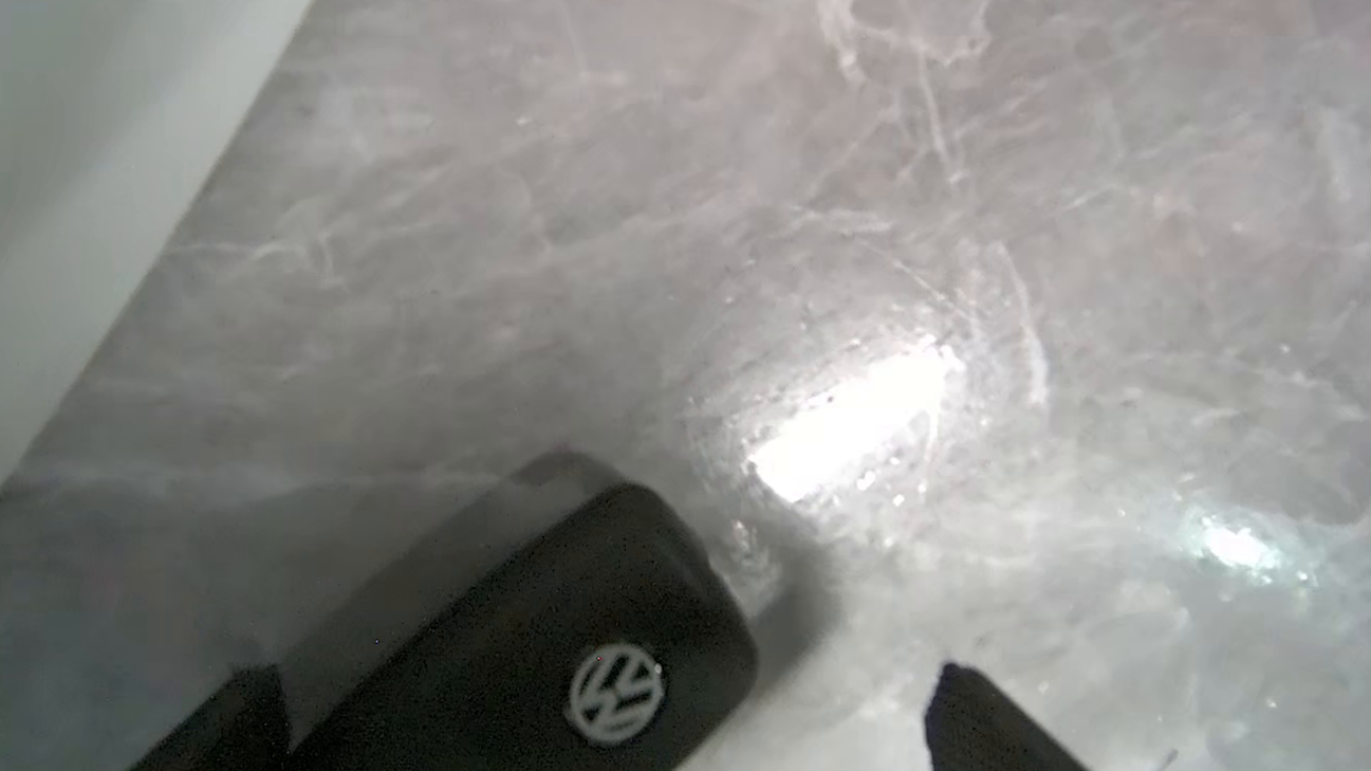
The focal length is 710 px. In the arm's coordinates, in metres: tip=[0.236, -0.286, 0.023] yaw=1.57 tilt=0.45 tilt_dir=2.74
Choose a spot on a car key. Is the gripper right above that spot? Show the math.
Car key: at (519, 718)
Going straight down, the gripper lands at: (623, 703)
Error right in the image ≈ -0.014 m
Error up in the image ≈ 0.003 m
Image right, in the arm's axes = (cos(yaw), sin(yaw)) = (cos(1.57), sin(1.57)) = (0.001, 1.000)
Image up, in the arm's axes = (-sin(yaw), cos(yaw)) = (-1.000, 0.001)
Move = error right · image right + error up · image up = -0.014 · (0.001, 1.000) + 0.003 · (-1.000, 0.001) = (-0.003, -0.014) m
Goal = tip + move = (0.236, -0.286) + (-0.003, -0.014) = (0.233, -0.300) m
Length of the move = √((-0.003)² + (-0.014)²) = 0.014 m
Lined up (within 0.02 m)? 0.014 < 0.02, so yes
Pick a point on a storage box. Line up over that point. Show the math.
Storage box: at (24, 104)
Going straight down, the gripper lands at: (623, 703)
Error right in the image ≈ -0.071 m
Error up in the image ≈ 0.074 m
Image right, in the arm's axes = (cos(yaw), sin(yaw)) = (cos(1.57), sin(1.57)) = (0.001, 1.000)
Image up, in the arm's axes = (-sin(yaw), cos(yaw)) = (-1.000, 0.001)
Move = error right · image right + error up · image up = -0.071 · (0.001, 1.000) + 0.074 · (-1.000, 0.001) = (-0.074, -0.071) m
Goal = tip + move = (0.236, -0.286) + (-0.074, -0.071) = (0.162, -0.357) m
Length of the move = √((-0.074)² + (-0.071)²) = 0.103 m
Lined up before moving (within 0.02 m)? 0.103 ≥ 0.02, so no
